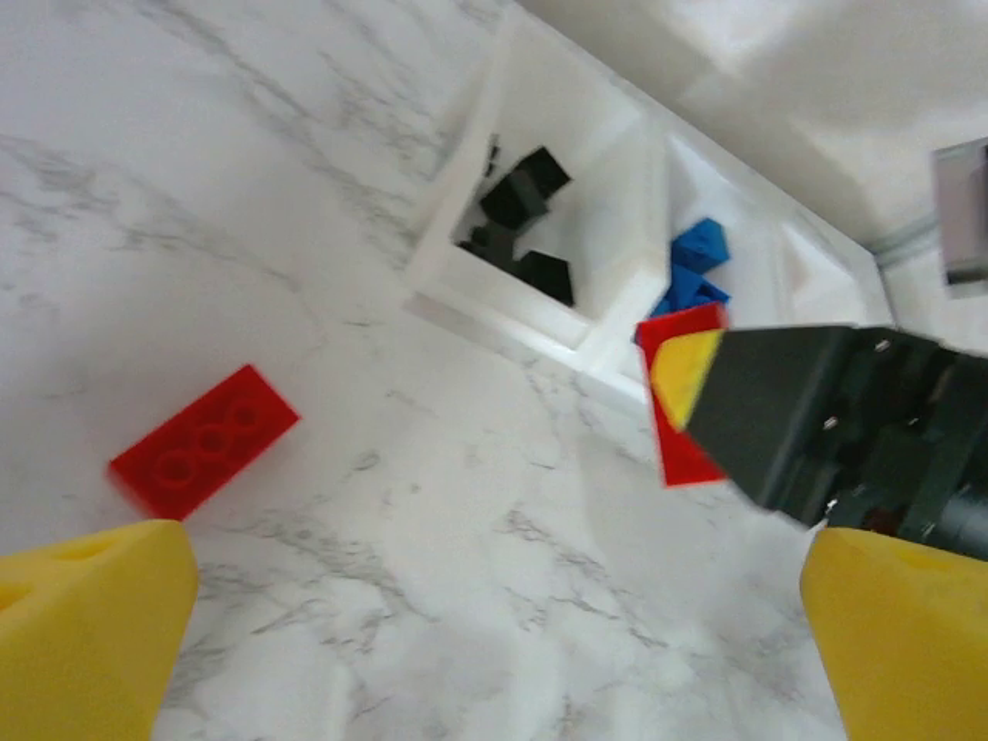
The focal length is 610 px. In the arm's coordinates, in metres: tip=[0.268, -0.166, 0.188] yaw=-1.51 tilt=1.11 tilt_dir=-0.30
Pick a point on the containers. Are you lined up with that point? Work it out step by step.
Containers: at (479, 301)
Going straight down, the gripper lands at: (225, 622)
Offset right in the picture ≈ 0.086 m
Offset up in the picture ≈ 0.157 m
Picture right, in the arm's axes = (cos(yaw), sin(yaw)) = (cos(-1.51), sin(-1.51)) = (0.061, -0.998)
Picture up, in the arm's axes = (-sin(yaw), cos(yaw)) = (0.998, 0.061)
Move = offset right * picture right + offset up * picture up = 0.086 * (0.061, -0.998) + 0.157 * (0.998, 0.061) = (0.162, -0.076) m
Goal = tip + move = (0.268, -0.166) + (0.162, -0.076) = (0.430, -0.242) m
Distance to move = sqrt(0.162^2 + (-0.076)^2) = 0.179 m
Lined up (within 0.02 m)? 0.179 >= 0.02, so no
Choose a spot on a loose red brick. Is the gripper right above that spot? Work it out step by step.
Loose red brick: at (206, 440)
Going straight down, the gripper lands at: (225, 622)
Offset right in the picture ≈ -0.023 m
Offset up in the picture ≈ 0.063 m
Picture right, in the arm's axes = (cos(yaw), sin(yaw)) = (cos(-1.51), sin(-1.51)) = (0.061, -0.998)
Picture up, in the arm's axes = (-sin(yaw), cos(yaw)) = (0.998, 0.061)
Move = offset right * picture right + offset up * picture up = -0.023 * (0.061, -0.998) + 0.063 * (0.998, 0.061) = (0.061, 0.027) m
Goal = tip + move = (0.268, -0.166) + (0.061, 0.027) = (0.329, -0.139) m
Distance to move = sqrt(0.061^2 + 0.027^2) = 0.067 m
Lined up (within 0.02 m)? 0.067 >= 0.02, so no
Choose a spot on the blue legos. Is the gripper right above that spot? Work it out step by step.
Blue legos: at (695, 257)
Going straight down, the gripper lands at: (225, 622)
Offset right in the picture ≈ 0.271 m
Offset up in the picture ≈ 0.265 m
Picture right, in the arm's axes = (cos(yaw), sin(yaw)) = (cos(-1.51), sin(-1.51)) = (0.061, -0.998)
Picture up, in the arm's axes = (-sin(yaw), cos(yaw)) = (0.998, 0.061)
Move = offset right * picture right + offset up * picture up = 0.271 * (0.061, -0.998) + 0.265 * (0.998, 0.061) = (0.281, -0.254) m
Goal = tip + move = (0.268, -0.166) + (0.281, -0.254) = (0.549, -0.420) m
Distance to move = sqrt(0.281^2 + (-0.254)^2) = 0.379 m
Lined up (within 0.02 m)? 0.379 >= 0.02, so no
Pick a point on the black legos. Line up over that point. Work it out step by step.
Black legos: at (517, 192)
Going straight down, the gripper lands at: (225, 622)
Offset right in the picture ≈ 0.109 m
Offset up in the picture ≈ 0.244 m
Picture right, in the arm's axes = (cos(yaw), sin(yaw)) = (cos(-1.51), sin(-1.51)) = (0.061, -0.998)
Picture up, in the arm's axes = (-sin(yaw), cos(yaw)) = (0.998, 0.061)
Move = offset right * picture right + offset up * picture up = 0.109 * (0.061, -0.998) + 0.244 * (0.998, 0.061) = (0.250, -0.094) m
Goal = tip + move = (0.268, -0.166) + (0.250, -0.094) = (0.518, -0.260) m
Distance to move = sqrt(0.250^2 + (-0.094)^2) = 0.267 m
Lined up before moving (within 0.02 m)? 0.267 >= 0.02, so no
